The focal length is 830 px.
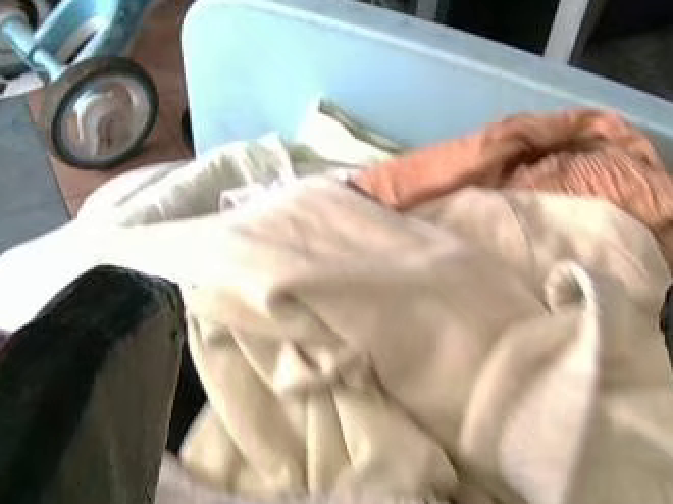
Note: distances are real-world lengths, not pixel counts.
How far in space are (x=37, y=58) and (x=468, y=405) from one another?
112.6 cm

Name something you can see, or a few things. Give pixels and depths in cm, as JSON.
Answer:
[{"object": "cream clothes", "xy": [415, 315], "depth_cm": 26.2}]

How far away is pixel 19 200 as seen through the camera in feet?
3.995

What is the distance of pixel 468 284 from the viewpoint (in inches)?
11.10

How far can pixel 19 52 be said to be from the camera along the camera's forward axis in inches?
49.08

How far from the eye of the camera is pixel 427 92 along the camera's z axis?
0.425 metres

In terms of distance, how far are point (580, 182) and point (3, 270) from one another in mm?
245

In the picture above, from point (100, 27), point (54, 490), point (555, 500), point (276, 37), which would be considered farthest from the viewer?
point (100, 27)

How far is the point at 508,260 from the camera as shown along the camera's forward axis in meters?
0.305

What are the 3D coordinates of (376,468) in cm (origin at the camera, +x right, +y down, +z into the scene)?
(1.2, 6.4, 24.5)

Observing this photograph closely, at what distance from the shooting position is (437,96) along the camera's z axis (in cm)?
42.4

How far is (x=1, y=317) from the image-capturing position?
34.1 cm

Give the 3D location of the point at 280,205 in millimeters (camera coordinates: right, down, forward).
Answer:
(-20, -17, 306)

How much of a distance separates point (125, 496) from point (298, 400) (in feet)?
0.554

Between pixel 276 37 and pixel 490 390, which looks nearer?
pixel 490 390

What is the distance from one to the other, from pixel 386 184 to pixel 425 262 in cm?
5.5

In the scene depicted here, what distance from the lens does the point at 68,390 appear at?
0.070 meters

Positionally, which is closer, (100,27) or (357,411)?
(357,411)
